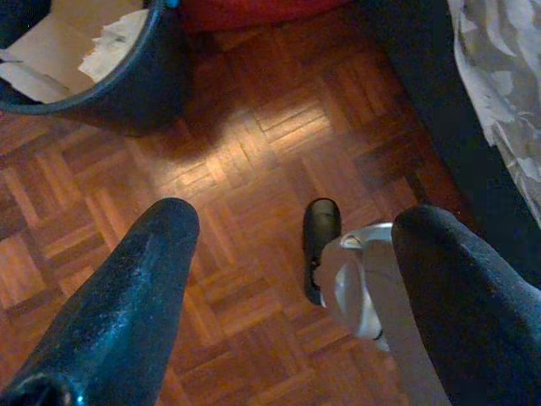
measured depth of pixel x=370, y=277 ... 248 millimeters
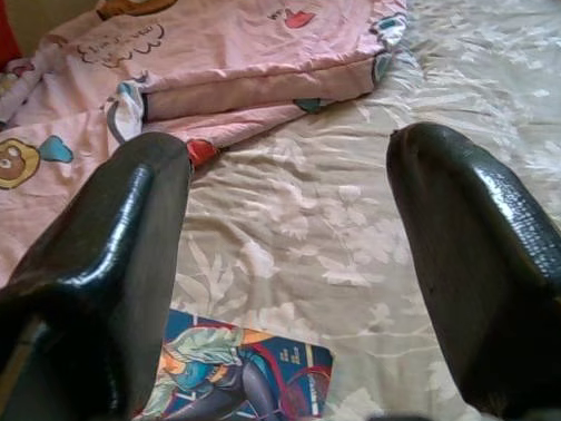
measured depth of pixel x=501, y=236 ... 61 millimeters
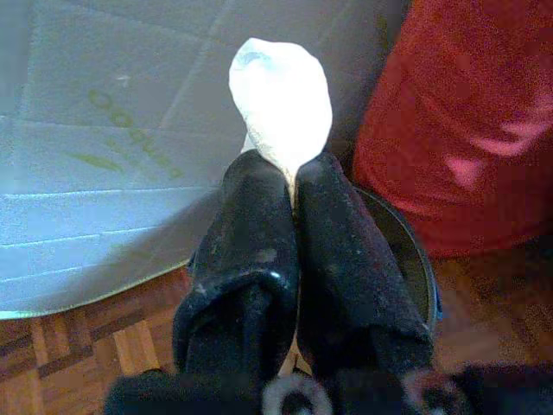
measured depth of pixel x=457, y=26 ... 198 millimeters
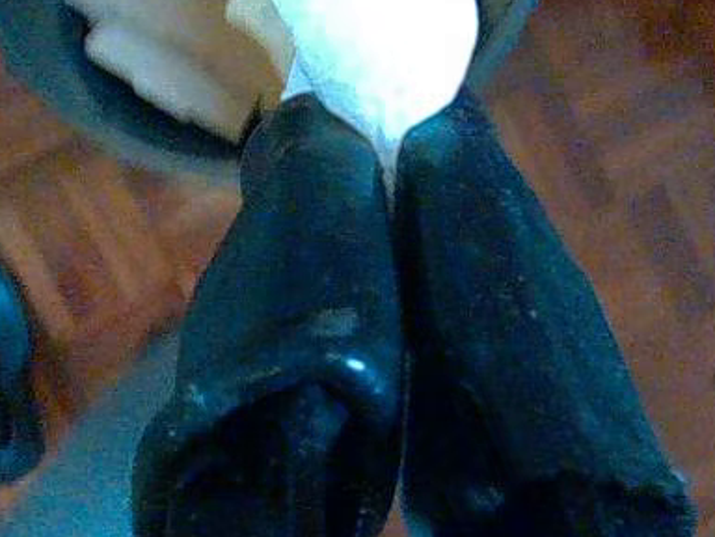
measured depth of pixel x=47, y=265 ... 660 millimeters
